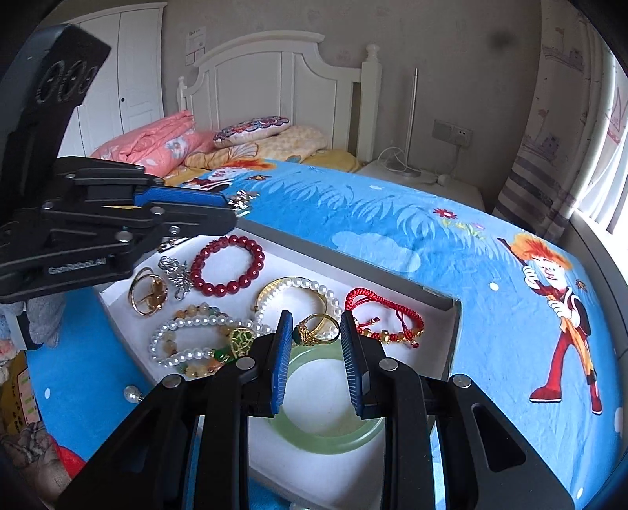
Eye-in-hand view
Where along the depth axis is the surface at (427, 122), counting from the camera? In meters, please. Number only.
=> 0.849
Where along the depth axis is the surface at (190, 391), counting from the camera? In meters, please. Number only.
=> 0.068
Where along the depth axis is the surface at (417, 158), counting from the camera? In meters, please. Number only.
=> 0.969
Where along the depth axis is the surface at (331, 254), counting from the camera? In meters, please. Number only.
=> 0.214
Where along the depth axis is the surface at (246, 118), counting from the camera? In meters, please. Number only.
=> 1.250
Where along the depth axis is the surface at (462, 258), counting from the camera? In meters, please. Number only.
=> 0.257
